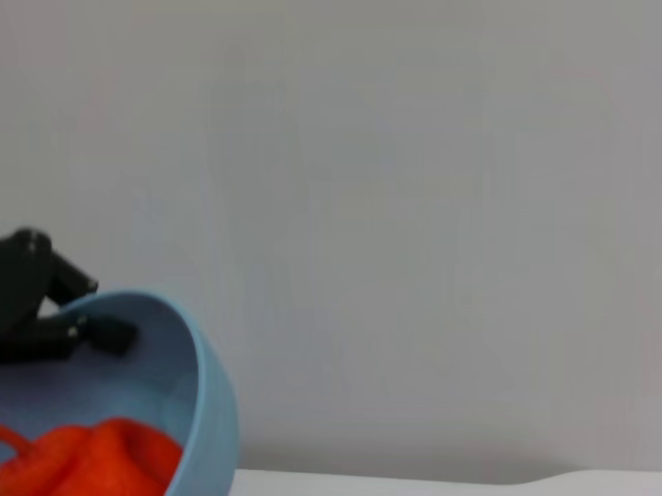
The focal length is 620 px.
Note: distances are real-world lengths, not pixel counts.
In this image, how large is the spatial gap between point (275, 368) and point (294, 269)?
0.302 ft

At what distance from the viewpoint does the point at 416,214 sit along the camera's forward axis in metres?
0.432

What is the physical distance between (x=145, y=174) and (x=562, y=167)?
324mm

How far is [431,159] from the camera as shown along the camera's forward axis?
41.6 cm

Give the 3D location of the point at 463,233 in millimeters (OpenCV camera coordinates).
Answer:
(85, -11, 422)

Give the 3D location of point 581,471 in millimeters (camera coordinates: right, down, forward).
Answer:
(167, 153, 435)

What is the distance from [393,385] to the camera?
1.573 ft

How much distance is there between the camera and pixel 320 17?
16.51 inches

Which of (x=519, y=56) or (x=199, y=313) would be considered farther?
(x=199, y=313)

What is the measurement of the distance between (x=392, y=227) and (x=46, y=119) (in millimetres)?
321

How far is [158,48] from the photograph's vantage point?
479 mm

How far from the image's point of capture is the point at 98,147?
530 mm

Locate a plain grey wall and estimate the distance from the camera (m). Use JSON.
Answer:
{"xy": [414, 207], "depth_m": 0.431}

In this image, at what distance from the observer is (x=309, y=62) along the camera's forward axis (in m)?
0.433

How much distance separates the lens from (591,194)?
15.01 inches

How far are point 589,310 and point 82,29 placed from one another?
1.420 feet
